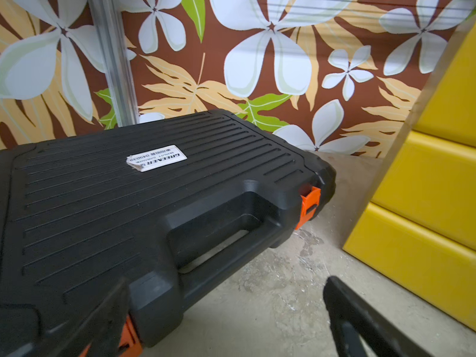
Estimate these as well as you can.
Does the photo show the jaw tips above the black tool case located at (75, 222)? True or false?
False

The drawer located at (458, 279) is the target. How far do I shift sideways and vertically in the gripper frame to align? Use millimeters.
right: 204, then down: 70

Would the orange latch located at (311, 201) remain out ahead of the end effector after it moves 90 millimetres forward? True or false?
True

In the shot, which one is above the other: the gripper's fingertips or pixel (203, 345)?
The gripper's fingertips

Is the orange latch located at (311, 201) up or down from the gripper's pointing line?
down

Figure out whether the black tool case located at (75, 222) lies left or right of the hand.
left

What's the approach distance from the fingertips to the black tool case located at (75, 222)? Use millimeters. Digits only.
68

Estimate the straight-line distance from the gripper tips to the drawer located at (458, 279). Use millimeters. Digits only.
223

